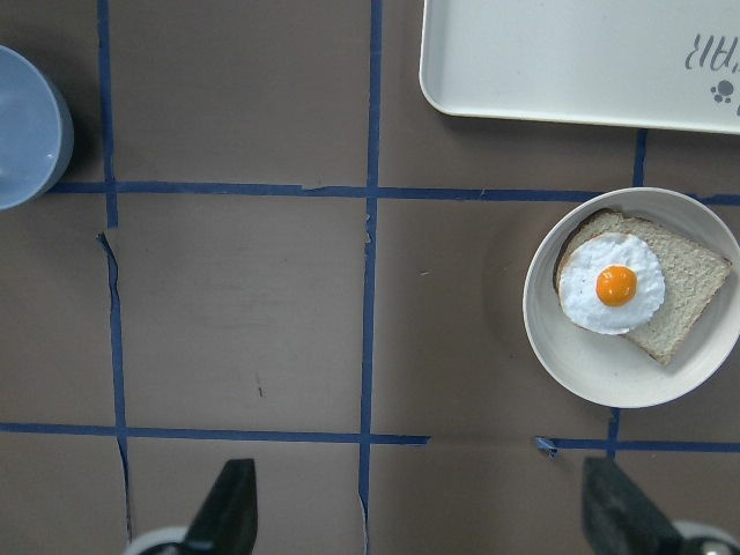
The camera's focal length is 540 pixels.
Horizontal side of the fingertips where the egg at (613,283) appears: right
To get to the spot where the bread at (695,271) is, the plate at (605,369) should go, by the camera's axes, 6.7 centimetres right, 9.3 centimetres up and 3.2 centimetres back.
